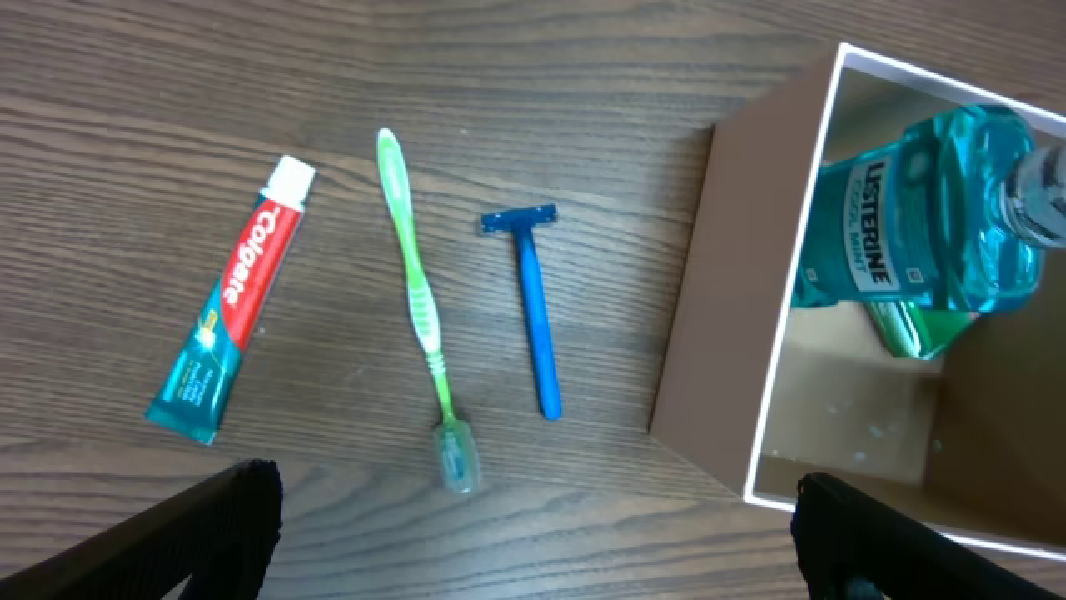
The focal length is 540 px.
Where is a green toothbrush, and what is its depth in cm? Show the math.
Position in the image: (460, 465)
Opposite edges: (378, 135), (467, 493)
Size in the image = sqrt((467 - 378)^2 + (493 - 135)^2) = 369 px
True size ≈ 18.6 cm
Distance = focal length * true size / size in the image = 540 * 18.6 / 369 = 27.2 cm
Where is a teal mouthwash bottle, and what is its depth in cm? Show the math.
Position in the image: (938, 210)
Opposite edges: (927, 308), (933, 119)
Size in the image = sqrt((933 - 927)^2 + (308 - 119)^2) = 189 px
True size ≈ 7.0 cm
Distance = focal length * true size / size in the image = 540 * 7.0 / 189 = 20.0 cm
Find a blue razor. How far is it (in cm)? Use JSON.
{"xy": [517, 222], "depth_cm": 28.2}
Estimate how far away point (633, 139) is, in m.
0.304
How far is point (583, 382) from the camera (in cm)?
29.9
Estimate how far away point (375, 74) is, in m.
0.282
